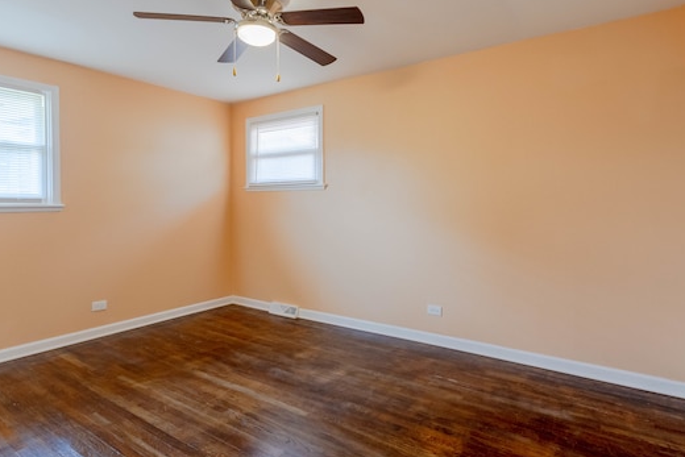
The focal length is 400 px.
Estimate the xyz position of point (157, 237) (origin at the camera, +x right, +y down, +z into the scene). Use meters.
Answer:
(-2.06, 0.09, 4.45)

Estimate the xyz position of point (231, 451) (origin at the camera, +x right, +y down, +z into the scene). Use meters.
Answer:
(-0.59, 1.17, 2.16)

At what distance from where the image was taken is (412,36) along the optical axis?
3025 millimetres

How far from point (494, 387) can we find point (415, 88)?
8.52 ft

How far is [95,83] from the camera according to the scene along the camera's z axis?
150 inches

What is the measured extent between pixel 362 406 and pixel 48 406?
2.03m

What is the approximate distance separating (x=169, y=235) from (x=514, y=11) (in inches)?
158

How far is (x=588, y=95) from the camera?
113 inches

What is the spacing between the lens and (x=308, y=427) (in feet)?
7.81

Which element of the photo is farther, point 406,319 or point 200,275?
point 200,275

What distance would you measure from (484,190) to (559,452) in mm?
1937

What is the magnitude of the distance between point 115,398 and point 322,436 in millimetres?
1473

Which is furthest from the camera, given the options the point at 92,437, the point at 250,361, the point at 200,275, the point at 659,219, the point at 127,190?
the point at 200,275

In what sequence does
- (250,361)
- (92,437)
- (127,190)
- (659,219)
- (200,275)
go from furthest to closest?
(200,275) → (127,190) → (250,361) → (659,219) → (92,437)

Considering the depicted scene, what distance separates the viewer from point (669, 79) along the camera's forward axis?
260 cm

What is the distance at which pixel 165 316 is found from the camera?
14.9 feet

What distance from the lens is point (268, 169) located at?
487 cm

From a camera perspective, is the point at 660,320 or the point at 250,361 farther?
the point at 250,361

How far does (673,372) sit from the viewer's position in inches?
106

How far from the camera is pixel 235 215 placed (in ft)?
17.2

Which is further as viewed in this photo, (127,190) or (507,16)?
(127,190)

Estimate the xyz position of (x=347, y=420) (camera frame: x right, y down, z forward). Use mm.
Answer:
(27, 1147, 2447)

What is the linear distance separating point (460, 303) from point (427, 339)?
484 millimetres
